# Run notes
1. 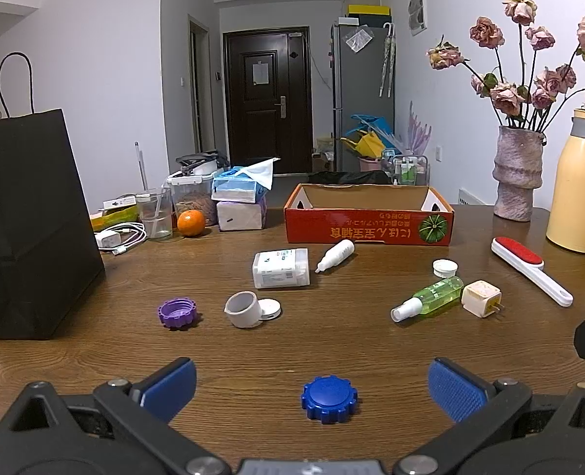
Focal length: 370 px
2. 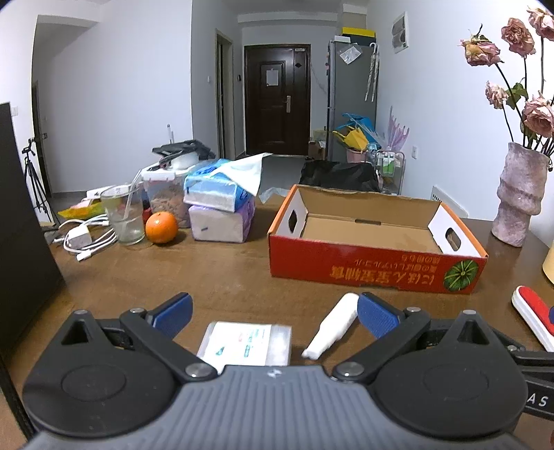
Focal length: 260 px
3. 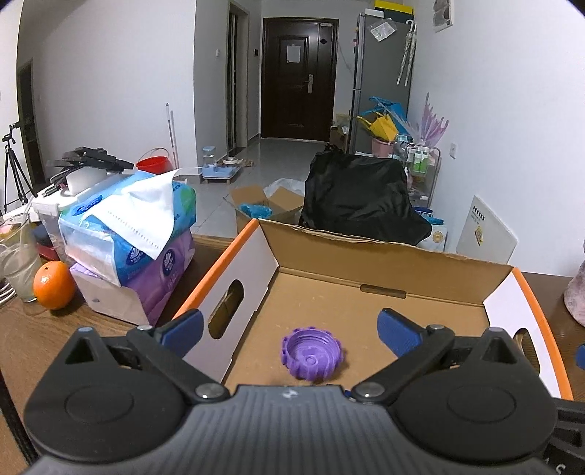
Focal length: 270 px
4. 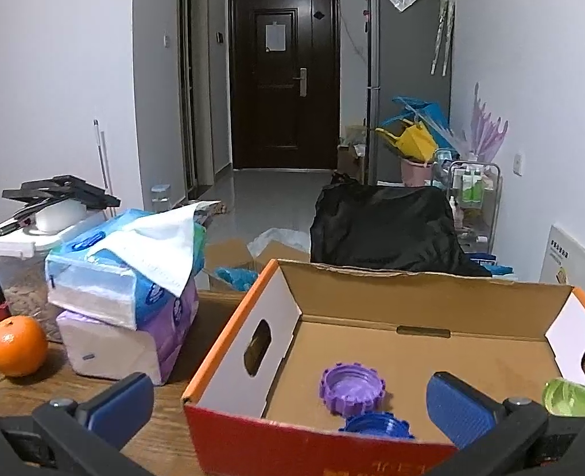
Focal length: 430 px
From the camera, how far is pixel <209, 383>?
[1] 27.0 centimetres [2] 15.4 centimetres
[1] 27.0 centimetres
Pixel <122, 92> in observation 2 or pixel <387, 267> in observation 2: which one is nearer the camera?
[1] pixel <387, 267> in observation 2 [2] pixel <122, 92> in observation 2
[1] pixel <387, 267> in observation 2
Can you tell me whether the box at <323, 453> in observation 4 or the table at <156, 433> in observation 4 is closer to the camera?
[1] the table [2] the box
[2] the box
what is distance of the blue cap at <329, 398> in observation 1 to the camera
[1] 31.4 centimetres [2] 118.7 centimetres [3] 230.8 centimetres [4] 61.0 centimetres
[1] 31.4 centimetres
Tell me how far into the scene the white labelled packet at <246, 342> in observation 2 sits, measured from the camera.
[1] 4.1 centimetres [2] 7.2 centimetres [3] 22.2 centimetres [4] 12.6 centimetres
[3] 22.2 centimetres
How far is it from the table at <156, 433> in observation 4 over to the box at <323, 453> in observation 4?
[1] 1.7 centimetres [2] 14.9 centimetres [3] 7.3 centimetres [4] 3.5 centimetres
[2] 14.9 centimetres
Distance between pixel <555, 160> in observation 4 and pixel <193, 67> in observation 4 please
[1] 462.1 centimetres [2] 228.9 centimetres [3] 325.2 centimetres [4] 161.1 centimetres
[3] 325.2 centimetres
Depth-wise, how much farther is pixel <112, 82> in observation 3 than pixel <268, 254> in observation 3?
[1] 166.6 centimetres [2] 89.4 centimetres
[1] 166.6 centimetres
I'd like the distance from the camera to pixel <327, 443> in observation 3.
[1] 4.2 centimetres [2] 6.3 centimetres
[1] 4.2 centimetres
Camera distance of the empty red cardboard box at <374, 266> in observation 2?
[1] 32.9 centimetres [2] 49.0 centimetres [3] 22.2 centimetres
[1] 32.9 centimetres
